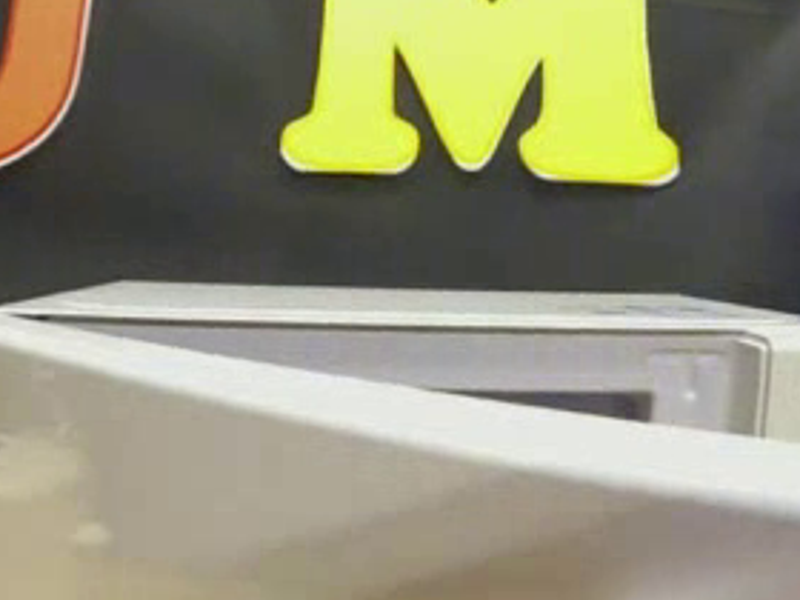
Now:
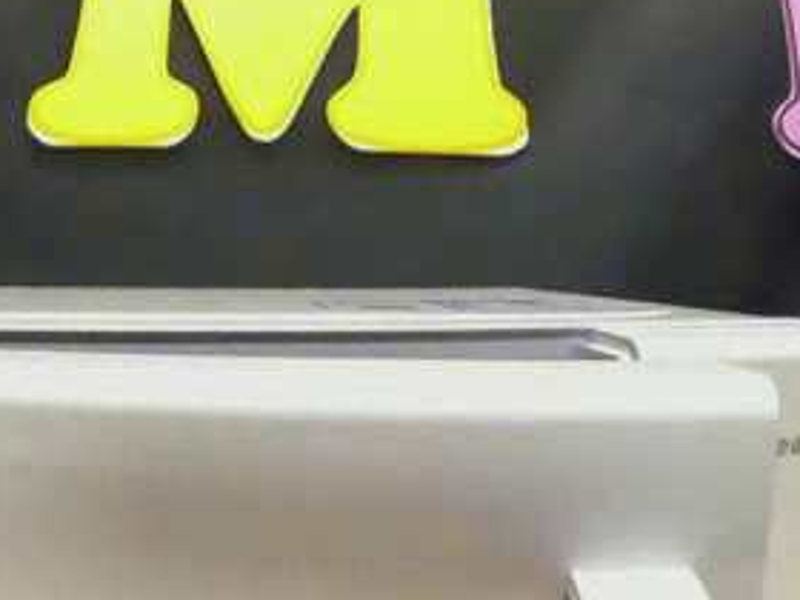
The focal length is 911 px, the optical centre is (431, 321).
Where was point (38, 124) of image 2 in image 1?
[289, 152]
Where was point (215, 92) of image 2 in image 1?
[431, 130]
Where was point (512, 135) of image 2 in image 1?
[667, 168]
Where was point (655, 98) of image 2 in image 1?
[783, 136]
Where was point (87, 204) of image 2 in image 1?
[329, 217]
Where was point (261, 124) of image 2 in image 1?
[468, 156]
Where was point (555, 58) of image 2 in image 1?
[702, 102]
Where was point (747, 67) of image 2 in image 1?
out of view
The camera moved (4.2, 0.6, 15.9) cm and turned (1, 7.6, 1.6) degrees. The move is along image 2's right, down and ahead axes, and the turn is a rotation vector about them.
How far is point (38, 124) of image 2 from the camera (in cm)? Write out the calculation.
Same point in image 1: (289, 152)
Lens distortion: too large to triangulate
Depth ≈ 54.0 cm
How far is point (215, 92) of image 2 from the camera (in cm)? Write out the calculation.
Same point in image 1: (431, 130)
Lens distortion: too large to triangulate
Depth ≈ 57.8 cm
